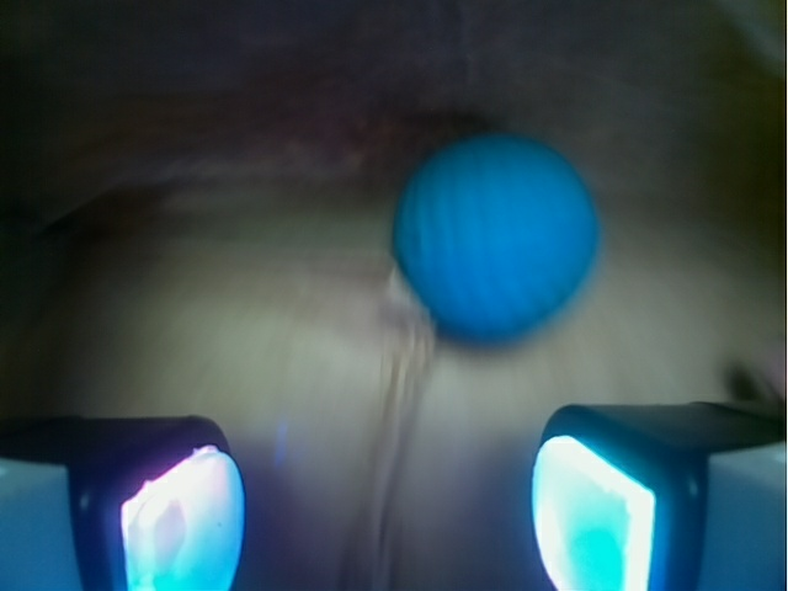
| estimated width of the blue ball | 0.038 m |
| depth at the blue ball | 0.069 m |
